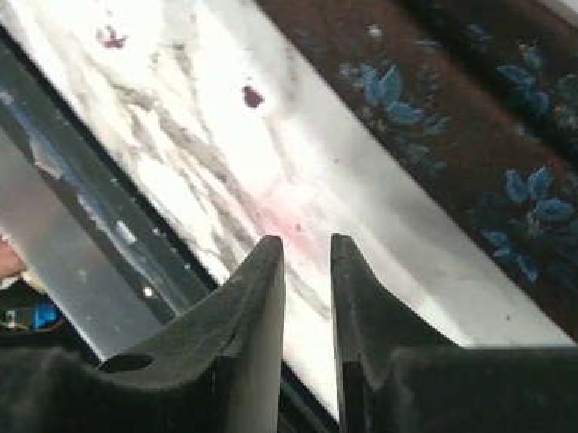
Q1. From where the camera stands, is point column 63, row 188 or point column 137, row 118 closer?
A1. Point column 137, row 118

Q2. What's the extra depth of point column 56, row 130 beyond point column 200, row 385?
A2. 29.6cm

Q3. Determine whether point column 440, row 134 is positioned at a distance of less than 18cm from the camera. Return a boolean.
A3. True

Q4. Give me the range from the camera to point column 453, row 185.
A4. 11.6cm

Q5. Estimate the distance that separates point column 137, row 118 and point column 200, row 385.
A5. 20.8cm

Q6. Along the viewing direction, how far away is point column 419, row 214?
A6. 15.2cm

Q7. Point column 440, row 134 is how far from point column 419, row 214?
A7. 4.3cm

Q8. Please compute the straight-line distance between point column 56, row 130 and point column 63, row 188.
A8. 6.4cm

